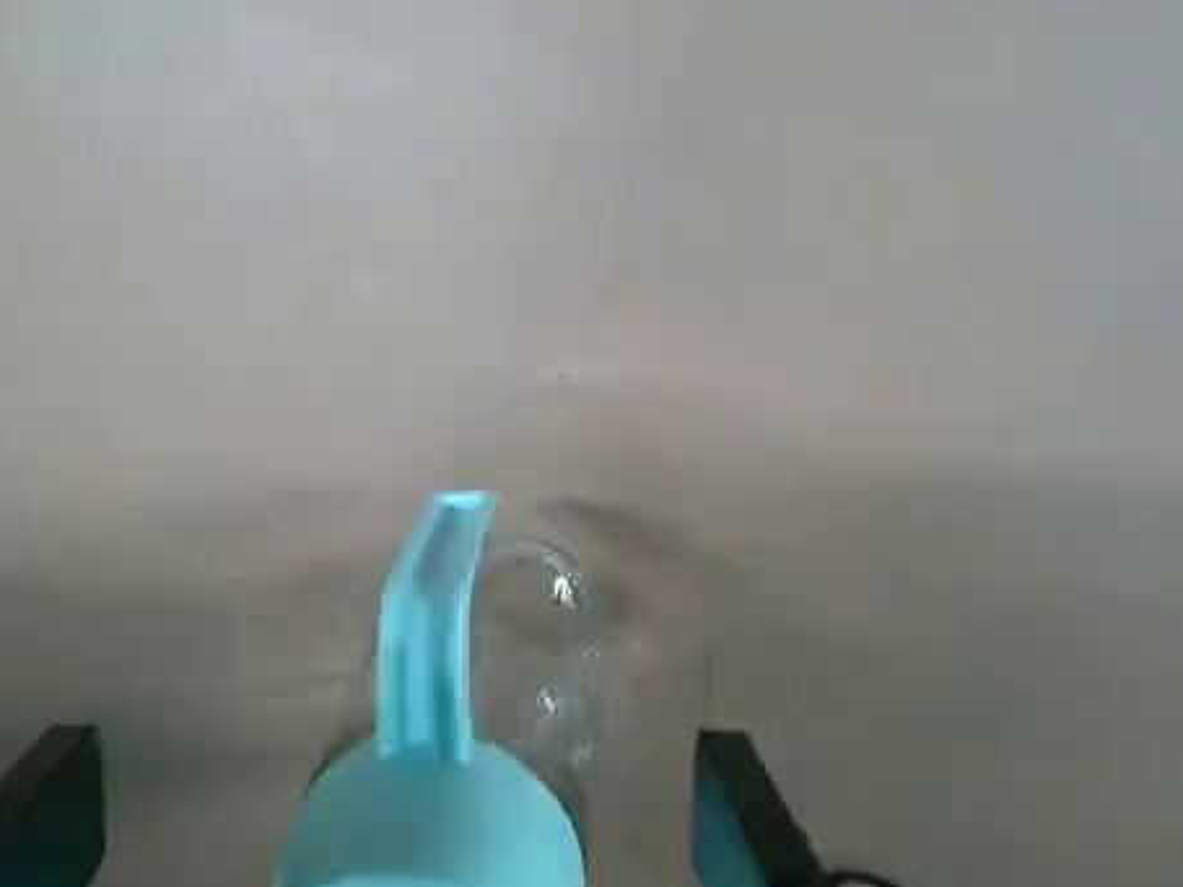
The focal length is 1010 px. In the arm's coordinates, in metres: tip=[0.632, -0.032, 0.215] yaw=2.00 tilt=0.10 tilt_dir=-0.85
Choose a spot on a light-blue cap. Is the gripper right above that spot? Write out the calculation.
Light-blue cap: at (434, 872)
Spot straight below the gripper: (501, 469)
Offset right in the picture ≈ 0.001 m
Offset up in the picture ≈ -0.039 m
Picture right, in the arm's axes = (cos(yaw), sin(yaw)) = (cos(2.00), sin(2.00)) = (-0.416, 0.909)
Picture up, in the arm's axes = (-sin(yaw), cos(yaw)) = (-0.909, -0.416)
Move = offset right · picture right + offset up · picture up = 0.001 · (-0.416, 0.909) + (-0.039) · (-0.909, -0.416) = (0.035, 0.017) m
New position = tip + move = (0.632, -0.032) + (0.035, 0.017) = (0.667, -0.015) m
Distance to move = √(0.035² + 0.017²) = 0.039 m
Lined up (within 0.02 m)? 0.039 ≥ 0.02, so no
